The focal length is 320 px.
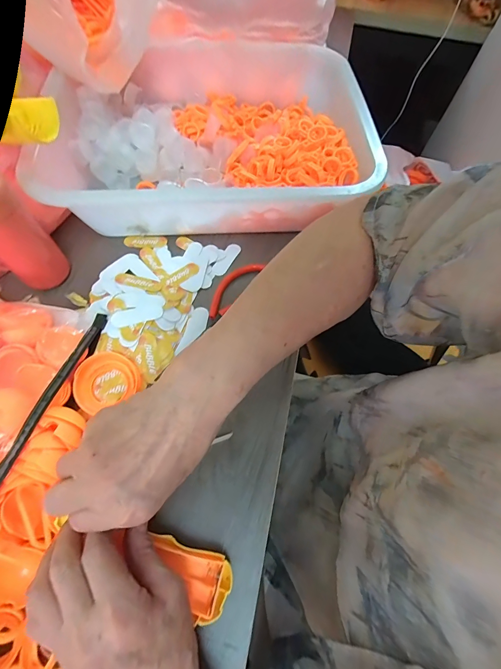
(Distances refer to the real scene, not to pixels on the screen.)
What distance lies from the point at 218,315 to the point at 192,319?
29 millimetres

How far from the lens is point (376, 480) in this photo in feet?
0.745

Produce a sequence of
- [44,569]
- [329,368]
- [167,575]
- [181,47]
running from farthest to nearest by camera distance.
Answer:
[329,368] → [181,47] → [167,575] → [44,569]

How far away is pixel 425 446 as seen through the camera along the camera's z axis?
0.653 ft

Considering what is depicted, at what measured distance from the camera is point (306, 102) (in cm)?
46.8

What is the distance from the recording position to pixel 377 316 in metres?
0.265

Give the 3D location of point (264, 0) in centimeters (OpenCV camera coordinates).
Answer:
(1.7, -41.0, 38.7)

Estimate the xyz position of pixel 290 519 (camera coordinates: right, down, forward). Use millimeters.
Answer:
(40, 183, 312)

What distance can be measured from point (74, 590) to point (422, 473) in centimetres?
21.6

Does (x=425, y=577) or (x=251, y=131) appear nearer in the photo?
(x=425, y=577)

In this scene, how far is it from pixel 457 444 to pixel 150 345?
0.269 meters

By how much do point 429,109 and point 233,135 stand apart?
840 millimetres

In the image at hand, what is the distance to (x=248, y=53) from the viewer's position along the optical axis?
44.3 centimetres

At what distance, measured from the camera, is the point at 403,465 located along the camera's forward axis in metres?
0.205

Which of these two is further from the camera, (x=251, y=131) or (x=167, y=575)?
(x=251, y=131)

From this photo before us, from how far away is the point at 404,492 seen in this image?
193 millimetres

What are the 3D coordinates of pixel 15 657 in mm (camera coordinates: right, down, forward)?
(-159, 218, 212)

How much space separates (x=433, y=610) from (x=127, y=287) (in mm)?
351

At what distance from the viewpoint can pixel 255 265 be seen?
364mm

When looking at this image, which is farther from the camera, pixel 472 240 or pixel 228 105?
pixel 228 105

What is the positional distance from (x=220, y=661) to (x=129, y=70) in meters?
0.641

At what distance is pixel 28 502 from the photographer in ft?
0.859

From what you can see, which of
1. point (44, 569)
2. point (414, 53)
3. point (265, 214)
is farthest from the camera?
point (414, 53)
